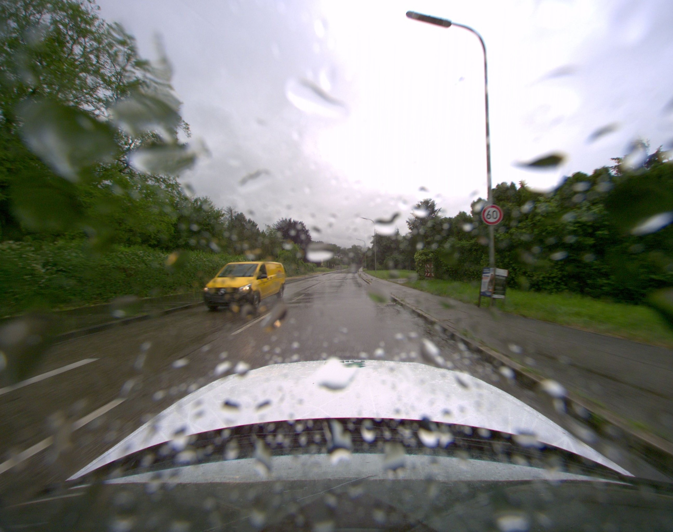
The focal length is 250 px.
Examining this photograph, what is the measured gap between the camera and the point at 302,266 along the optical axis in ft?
161

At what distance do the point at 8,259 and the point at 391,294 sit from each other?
1404cm

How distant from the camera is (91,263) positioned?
10379mm

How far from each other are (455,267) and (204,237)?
21.0 meters

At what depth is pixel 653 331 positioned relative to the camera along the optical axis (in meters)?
4.12

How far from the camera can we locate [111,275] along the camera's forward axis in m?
11.0

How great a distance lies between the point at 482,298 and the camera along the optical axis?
8.54 m

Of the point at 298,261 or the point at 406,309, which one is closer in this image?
the point at 406,309

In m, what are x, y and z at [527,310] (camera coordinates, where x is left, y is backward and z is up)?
(-4.84, -6.53, -1.18)

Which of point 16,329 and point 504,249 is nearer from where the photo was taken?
point 16,329

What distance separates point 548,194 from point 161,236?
22.0 meters

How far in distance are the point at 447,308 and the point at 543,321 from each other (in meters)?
2.59

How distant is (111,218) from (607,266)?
21.9 m

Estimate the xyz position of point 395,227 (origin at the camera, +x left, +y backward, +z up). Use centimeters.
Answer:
(-1604, -7405, 1064)

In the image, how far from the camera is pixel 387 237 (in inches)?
2915

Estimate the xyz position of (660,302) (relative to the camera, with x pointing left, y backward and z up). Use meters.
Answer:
(-8.38, -6.61, -0.99)

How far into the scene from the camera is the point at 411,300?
33.0 feet

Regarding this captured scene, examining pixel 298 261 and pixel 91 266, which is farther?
pixel 298 261

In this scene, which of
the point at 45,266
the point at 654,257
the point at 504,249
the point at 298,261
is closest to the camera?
the point at 654,257

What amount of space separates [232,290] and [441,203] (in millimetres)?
8114

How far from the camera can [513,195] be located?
12.7 m

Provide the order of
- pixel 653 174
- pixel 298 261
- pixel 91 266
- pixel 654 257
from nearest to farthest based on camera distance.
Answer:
pixel 654 257 < pixel 653 174 < pixel 91 266 < pixel 298 261

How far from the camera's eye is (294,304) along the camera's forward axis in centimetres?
1079
